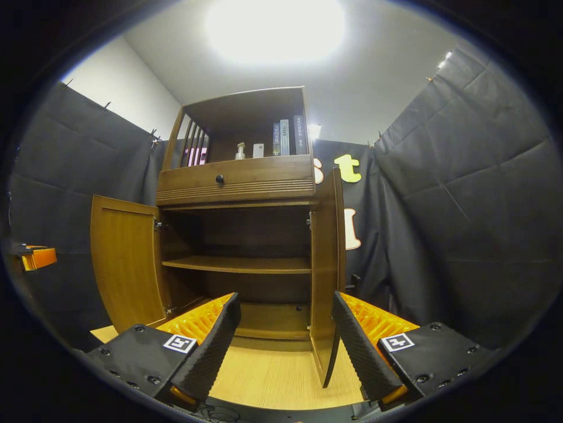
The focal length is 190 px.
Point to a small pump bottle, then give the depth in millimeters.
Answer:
(240, 151), 338 millimeters

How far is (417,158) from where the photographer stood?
0.34 meters

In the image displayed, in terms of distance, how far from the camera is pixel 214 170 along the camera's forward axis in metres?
0.24

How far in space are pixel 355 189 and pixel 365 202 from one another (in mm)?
60

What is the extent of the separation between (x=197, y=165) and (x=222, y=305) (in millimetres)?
217

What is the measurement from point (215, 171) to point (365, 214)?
46.0 centimetres

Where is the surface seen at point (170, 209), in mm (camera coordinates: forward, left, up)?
(253, 169, 5)

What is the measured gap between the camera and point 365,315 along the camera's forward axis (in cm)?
9.0

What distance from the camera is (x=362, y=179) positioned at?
578 mm

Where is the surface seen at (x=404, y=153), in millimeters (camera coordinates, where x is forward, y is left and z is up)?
(397, -320, 175)

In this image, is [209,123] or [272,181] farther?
[209,123]

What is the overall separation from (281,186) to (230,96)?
240 millimetres

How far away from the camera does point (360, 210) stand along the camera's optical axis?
54.3 centimetres

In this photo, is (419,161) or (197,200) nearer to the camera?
(197,200)

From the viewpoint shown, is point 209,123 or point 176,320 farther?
point 209,123

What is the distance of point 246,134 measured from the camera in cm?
36.7

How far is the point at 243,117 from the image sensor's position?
0.34 m

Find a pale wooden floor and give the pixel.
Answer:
(273,375)

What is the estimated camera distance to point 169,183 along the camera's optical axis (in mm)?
250

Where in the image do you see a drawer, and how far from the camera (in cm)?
(234, 177), 23.5 cm
